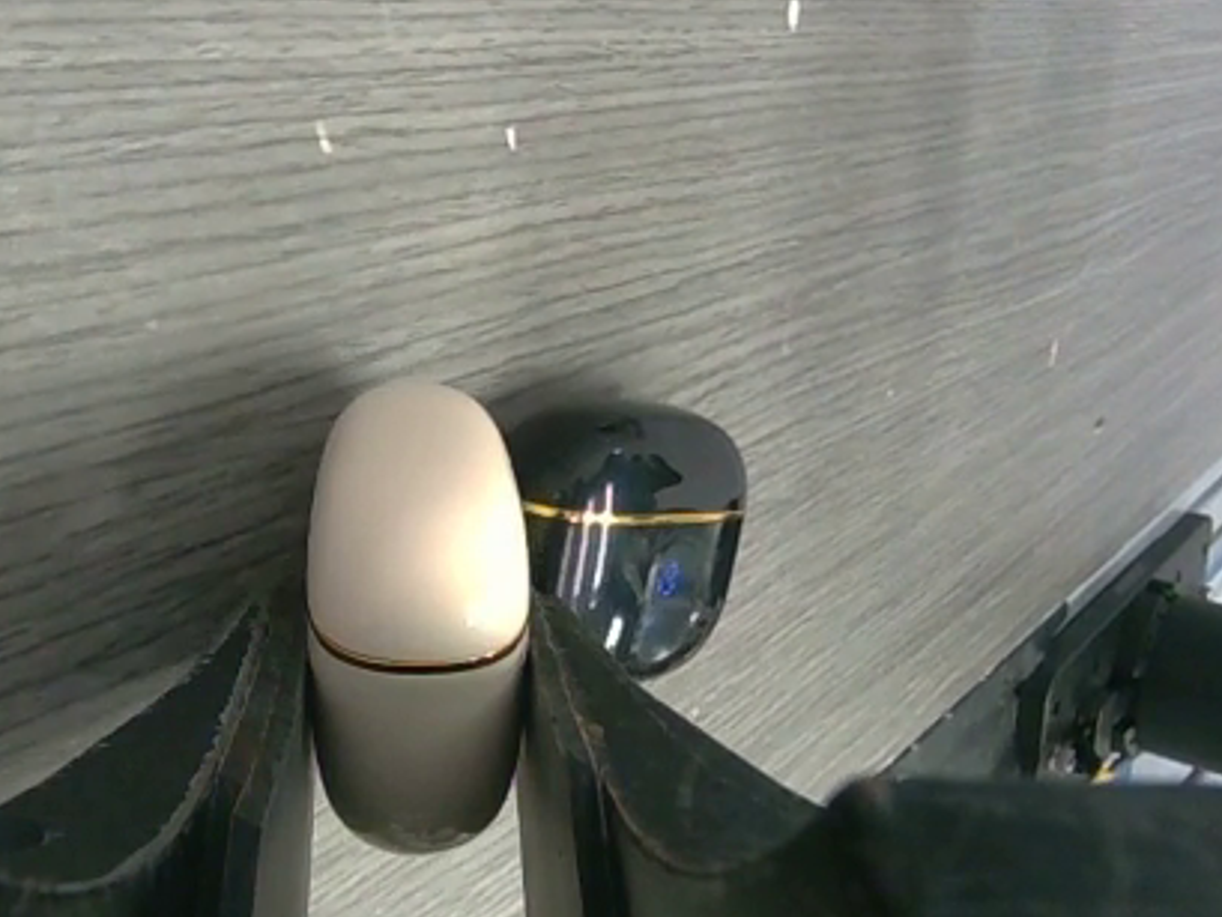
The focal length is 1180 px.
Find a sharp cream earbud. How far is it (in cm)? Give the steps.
Location: (416, 551)
Opposite edges: (419, 383), (419, 849)
Apparent span = 849 - 383 = 466 px
Real span ≈ 4.9 cm
Distance = focal length * real span / apparent span = 1180 * 4.9 / 466 = 12.4 cm
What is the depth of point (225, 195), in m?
0.14
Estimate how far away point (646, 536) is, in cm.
17.0
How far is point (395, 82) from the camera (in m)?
0.15
